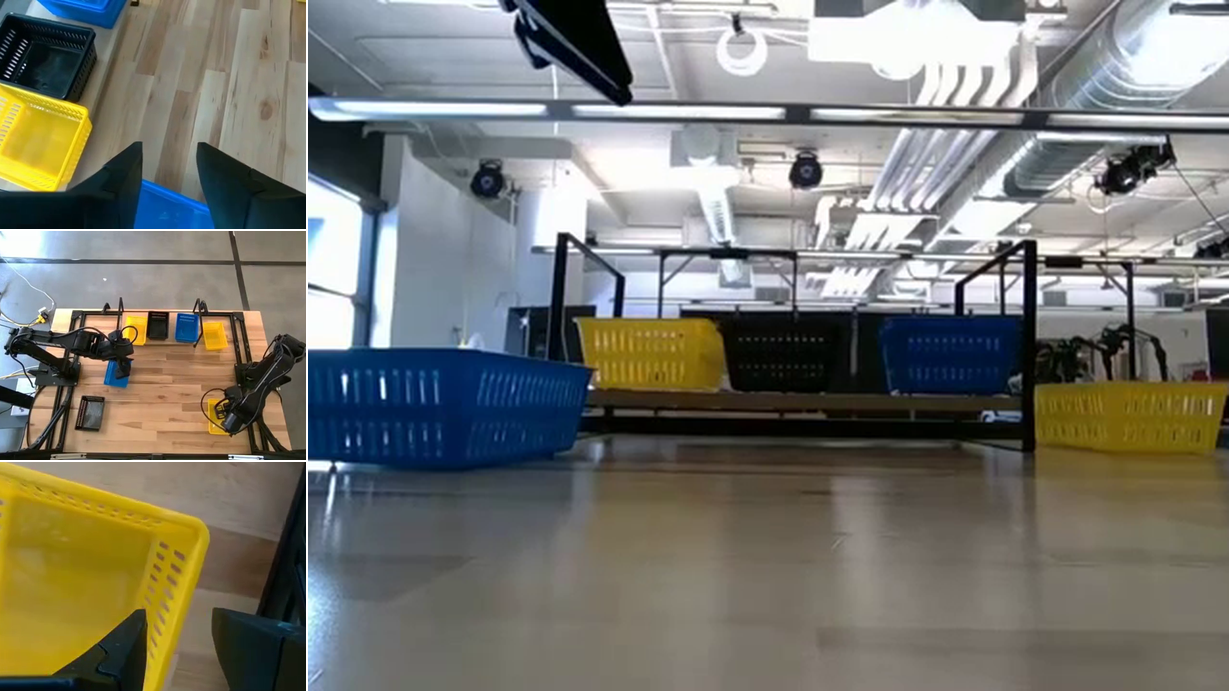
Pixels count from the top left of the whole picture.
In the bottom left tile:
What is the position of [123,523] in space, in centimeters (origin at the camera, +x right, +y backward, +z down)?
(-1.9, -17.5, -3.4)

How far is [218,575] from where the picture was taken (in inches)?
7.92

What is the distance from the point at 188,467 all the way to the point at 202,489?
0.057 feet

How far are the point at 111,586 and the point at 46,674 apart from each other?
3.21 inches

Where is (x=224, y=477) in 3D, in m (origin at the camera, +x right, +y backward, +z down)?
(0.048, -0.180, -0.067)

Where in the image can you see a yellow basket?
(34,581)

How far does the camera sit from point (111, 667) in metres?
0.06

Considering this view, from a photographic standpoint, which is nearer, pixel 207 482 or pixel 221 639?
pixel 221 639

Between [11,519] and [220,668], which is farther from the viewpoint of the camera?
[220,668]

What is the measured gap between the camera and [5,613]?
0.593 feet

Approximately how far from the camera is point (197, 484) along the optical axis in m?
0.18

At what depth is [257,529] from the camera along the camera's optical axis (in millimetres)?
195

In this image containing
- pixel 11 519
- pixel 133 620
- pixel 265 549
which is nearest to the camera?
pixel 133 620

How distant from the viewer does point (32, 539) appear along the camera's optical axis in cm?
17.0

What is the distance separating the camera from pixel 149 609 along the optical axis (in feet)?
0.59

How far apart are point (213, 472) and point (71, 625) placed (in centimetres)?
14.3

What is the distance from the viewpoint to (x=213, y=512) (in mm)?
186

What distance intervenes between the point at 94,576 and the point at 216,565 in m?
0.09
